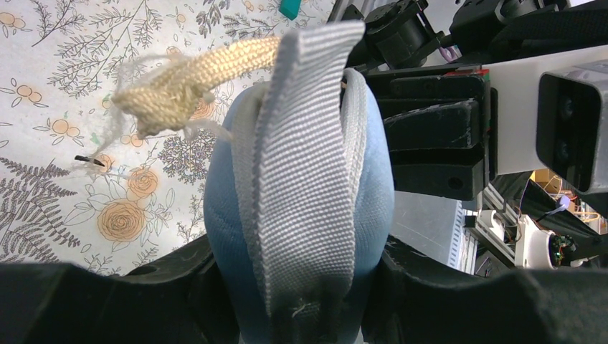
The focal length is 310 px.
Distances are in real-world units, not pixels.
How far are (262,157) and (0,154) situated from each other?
298 mm

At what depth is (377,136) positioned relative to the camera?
7.9 centimetres

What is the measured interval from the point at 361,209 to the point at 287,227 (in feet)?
0.061

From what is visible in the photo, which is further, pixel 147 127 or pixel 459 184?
pixel 459 184

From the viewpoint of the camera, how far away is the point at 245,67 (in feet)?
0.238

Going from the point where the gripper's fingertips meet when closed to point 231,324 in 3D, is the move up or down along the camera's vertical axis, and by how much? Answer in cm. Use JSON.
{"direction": "down", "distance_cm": 2.8}

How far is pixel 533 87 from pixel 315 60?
13.0 centimetres

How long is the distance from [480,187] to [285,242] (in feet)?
0.436

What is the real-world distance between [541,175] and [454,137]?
336.7 cm

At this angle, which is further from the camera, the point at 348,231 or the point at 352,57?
the point at 352,57

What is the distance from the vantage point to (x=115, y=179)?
292mm

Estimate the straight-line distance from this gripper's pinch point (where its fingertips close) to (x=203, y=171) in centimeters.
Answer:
22.8

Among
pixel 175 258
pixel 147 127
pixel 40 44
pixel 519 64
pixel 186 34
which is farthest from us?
pixel 186 34

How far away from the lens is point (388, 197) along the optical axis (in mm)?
76

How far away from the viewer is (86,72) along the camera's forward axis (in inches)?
11.24

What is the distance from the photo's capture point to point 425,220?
2.027ft

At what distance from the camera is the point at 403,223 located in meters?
0.569

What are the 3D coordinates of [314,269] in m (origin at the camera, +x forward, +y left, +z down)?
(0.068, -0.002, 0.021)

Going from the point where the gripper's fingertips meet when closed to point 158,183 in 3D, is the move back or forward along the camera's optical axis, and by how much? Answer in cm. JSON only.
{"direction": "forward", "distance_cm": 16.6}

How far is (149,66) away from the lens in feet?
1.043

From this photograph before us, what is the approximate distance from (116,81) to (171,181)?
111 millimetres

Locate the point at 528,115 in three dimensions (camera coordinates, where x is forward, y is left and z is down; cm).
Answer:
(14.5, -10.6, -2.8)

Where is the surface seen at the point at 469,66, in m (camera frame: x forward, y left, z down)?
(0.148, -0.080, -0.053)

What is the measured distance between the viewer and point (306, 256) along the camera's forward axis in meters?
0.066

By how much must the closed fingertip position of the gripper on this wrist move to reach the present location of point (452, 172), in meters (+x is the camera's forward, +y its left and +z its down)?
(0.004, -0.076, -0.020)

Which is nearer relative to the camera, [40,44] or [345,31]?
[345,31]

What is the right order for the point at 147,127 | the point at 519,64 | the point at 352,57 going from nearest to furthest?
1. the point at 147,127
2. the point at 519,64
3. the point at 352,57
